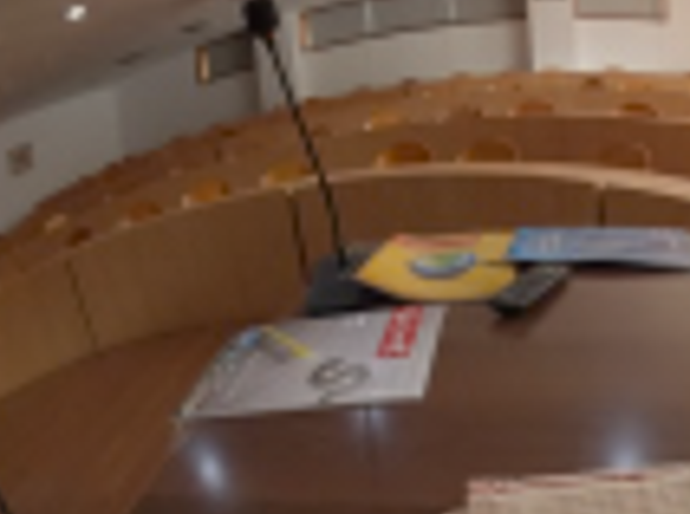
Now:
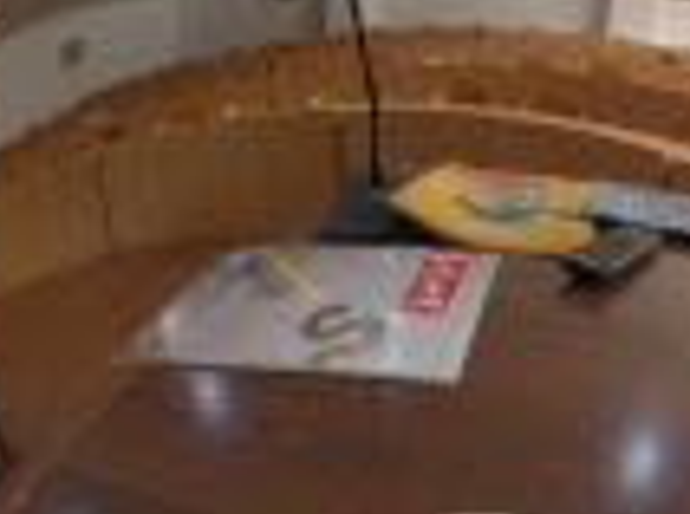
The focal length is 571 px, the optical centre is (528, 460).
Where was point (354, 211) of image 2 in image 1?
[329, 288]
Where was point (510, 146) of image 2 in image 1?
[454, 199]
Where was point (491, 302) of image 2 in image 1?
[442, 340]
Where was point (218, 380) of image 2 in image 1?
[254, 424]
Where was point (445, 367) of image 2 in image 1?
[415, 389]
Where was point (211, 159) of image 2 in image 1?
[177, 250]
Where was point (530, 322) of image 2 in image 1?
[471, 350]
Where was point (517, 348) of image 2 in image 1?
[463, 369]
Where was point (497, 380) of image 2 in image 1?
[451, 392]
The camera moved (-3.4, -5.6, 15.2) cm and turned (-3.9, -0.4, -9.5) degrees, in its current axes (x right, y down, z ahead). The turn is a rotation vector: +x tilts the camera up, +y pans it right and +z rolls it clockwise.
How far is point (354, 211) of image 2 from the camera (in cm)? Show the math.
Same point in image 1: (329, 288)
Lens distortion: too large to triangulate
Depth ≈ 52.2 cm
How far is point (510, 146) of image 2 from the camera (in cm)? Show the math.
Same point in image 1: (454, 199)
Lens distortion: too large to triangulate
Depth ≈ 212.1 cm
